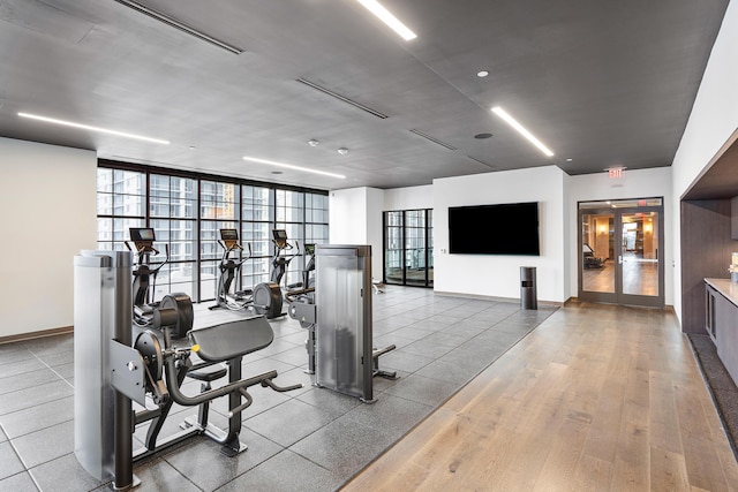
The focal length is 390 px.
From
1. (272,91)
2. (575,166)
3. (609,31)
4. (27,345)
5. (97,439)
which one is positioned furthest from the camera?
(575,166)

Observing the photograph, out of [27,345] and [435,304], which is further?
[435,304]

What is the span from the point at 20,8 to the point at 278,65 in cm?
172

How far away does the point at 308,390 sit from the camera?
12.2 ft

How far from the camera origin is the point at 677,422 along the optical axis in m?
3.03

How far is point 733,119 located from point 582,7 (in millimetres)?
1212

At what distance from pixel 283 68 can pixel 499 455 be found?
3.54 m

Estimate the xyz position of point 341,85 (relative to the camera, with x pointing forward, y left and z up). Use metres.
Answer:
(3.85, 0.27, 1.60)

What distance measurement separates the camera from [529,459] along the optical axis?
2549mm

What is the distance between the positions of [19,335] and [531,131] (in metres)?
7.97

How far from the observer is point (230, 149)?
6.47m

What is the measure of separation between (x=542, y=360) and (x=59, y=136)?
7.16m

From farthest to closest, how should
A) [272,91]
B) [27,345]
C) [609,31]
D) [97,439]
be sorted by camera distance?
[27,345]
[272,91]
[609,31]
[97,439]

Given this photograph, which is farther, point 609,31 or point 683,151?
point 683,151

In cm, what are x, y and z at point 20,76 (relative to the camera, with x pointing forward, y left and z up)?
(357, 322, 157)

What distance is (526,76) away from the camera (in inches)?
143

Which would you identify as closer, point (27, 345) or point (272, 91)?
point (272, 91)

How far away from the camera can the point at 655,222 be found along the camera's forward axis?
7.83m

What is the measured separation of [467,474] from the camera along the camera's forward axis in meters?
2.40

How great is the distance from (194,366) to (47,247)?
4991 mm

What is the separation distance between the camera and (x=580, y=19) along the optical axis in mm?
2701

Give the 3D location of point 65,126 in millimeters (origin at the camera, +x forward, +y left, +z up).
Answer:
(5059, 3981, 1571)

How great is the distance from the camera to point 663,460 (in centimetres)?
252
